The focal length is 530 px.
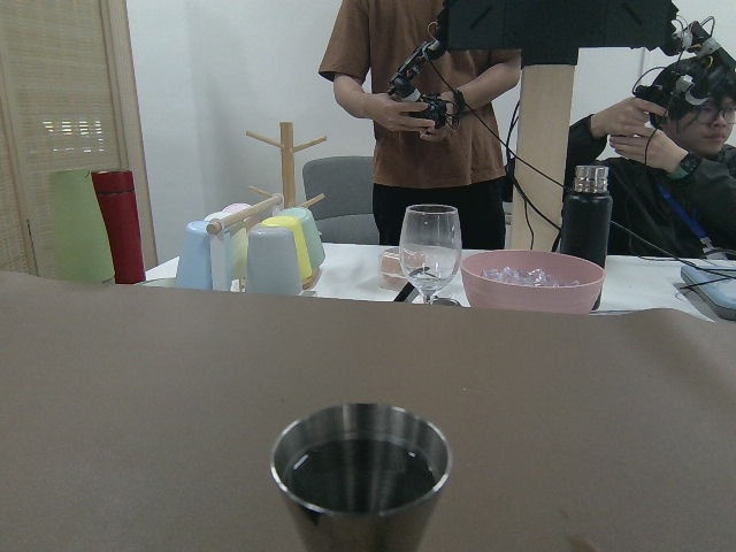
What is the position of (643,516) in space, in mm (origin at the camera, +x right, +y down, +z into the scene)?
(144, 124, 278)

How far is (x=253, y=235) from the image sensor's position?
0.682 metres

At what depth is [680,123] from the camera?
4.188ft

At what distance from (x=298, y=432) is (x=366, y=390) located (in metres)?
0.259

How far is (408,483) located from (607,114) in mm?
1277

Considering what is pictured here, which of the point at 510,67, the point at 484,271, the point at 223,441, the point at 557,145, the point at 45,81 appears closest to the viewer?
the point at 223,441

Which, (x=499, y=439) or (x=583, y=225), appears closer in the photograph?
(x=499, y=439)

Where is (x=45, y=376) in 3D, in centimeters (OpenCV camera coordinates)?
(-26.0, 7.9, 42.9)

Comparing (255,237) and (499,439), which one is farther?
(255,237)

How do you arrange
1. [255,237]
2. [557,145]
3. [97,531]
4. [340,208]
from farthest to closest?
[340,208] → [557,145] → [255,237] → [97,531]

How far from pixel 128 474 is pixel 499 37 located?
1.033m

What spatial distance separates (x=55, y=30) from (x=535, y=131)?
1379 mm

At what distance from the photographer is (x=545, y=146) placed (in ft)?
3.594

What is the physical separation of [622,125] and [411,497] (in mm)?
1250

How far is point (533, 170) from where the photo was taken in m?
1.107

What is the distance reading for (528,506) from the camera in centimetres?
28.7

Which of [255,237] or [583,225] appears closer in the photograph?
[255,237]

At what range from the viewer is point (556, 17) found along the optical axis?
1.025 m

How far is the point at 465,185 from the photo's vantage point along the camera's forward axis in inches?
59.60

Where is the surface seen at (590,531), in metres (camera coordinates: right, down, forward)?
(0.112, 0.127, 0.269)

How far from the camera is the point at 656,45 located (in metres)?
1.023

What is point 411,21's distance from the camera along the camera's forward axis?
1.383m

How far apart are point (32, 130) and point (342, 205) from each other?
3.912 feet
